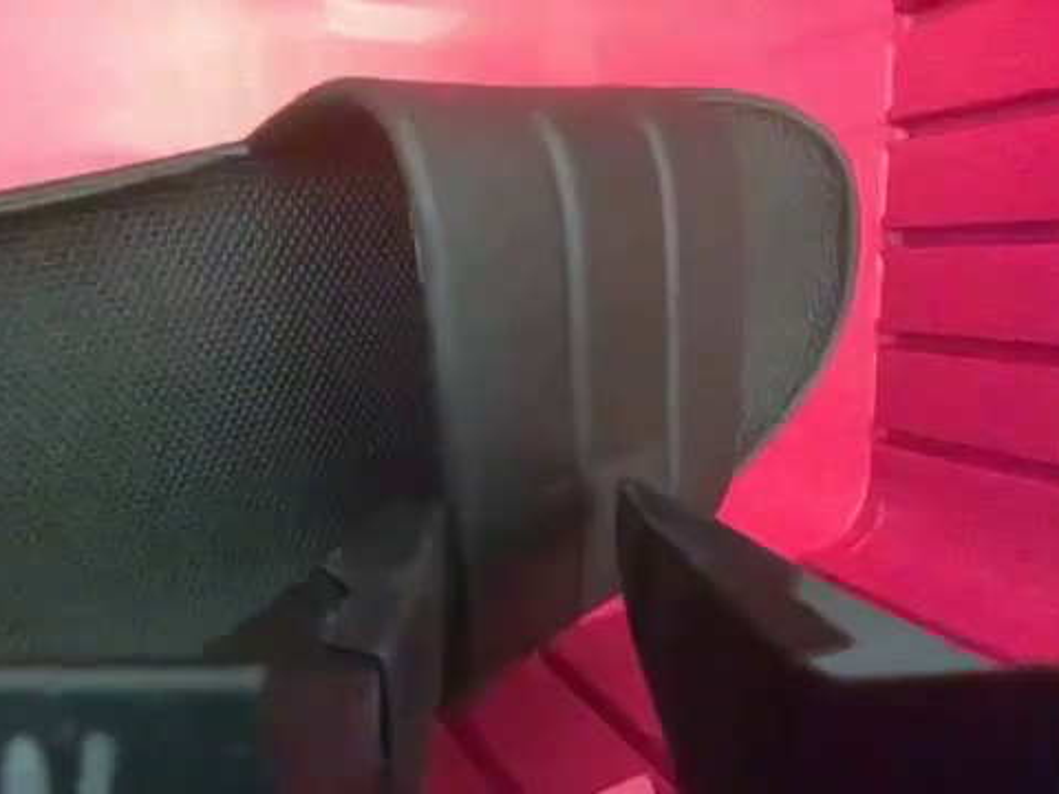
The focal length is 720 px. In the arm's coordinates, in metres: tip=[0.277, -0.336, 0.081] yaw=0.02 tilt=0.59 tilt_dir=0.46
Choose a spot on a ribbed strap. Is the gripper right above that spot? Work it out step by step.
Ribbed strap: at (530, 550)
Where the gripper would land: (518, 514)
Gap right in the image ≈ 0.000 m
Gap up in the image ≈ -0.005 m
Image right, in the arm's axes = (cos(yaw), sin(yaw)) = (cos(0.02), sin(0.02)) = (1.000, 0.020)
Image up, in the arm's axes = (-sin(yaw), cos(yaw)) = (-0.020, 1.000)
Move = gap right * image right + gap up * image up = 0.000 * (1.000, 0.020) + (-0.005) * (-0.020, 1.000) = (0.000, -0.005) m
Goal = tip + move = (0.277, -0.336) + (0.000, -0.005) = (0.277, -0.341) m
Length of the move = sqrt(0.000^2 + (-0.005)^2) = 0.005 m
Lined up (within 0.02 m)? 0.005 < 0.02, so yes
